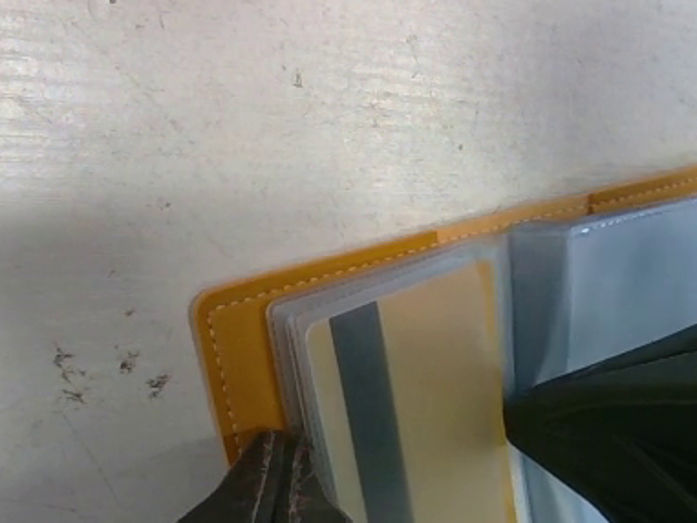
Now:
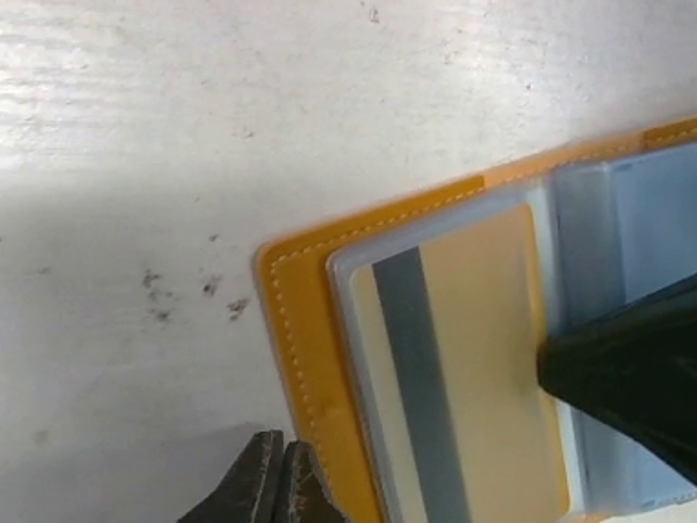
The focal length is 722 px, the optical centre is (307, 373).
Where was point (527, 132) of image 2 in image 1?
[461, 193]
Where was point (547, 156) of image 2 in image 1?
[483, 216]
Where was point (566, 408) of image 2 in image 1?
[518, 472]
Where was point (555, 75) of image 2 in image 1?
[488, 135]
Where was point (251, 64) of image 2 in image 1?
[166, 132]
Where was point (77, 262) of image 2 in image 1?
out of view
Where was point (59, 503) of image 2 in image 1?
out of view
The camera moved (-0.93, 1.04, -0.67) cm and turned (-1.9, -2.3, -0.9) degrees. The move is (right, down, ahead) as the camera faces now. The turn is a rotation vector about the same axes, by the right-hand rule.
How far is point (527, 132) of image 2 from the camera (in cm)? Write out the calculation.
Match in image 1: (461, 193)
Lens distortion: small
Corrected for the turn = (461, 193) rotated by (1.9, 2.3, 0.9) degrees = (496, 168)
Disparity in y = 168 − 132 = 36 px
Pixels from centre = 168 − 373 = -205 px
Depth = (focal length × move down − pixels from centre × move ahead) / disparity = (722 × 1.04 − (-205) × (-0.67)) / 36 = (750.88 − 137.35) / 36 = 613.53 / 36 = 17.0 cm
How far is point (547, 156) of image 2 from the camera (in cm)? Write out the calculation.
Match in image 1: (483, 216)
Lens distortion: small
Corrected for the turn = (483, 216) rotated by (1.9, 2.3, 0.9) degrees = (518, 192)
Disparity in y = 192 − 156 = 36 px
Pixels from centre = 192 − 373 = -181 px
Depth = (focal length × move down − pixels from centre × move ahead) / disparity = (722 × 1.04 − (-181) × (-0.67)) / 36 = (750.88 − 121.27) / 36 = 629.61 / 36 = 17.5 cm
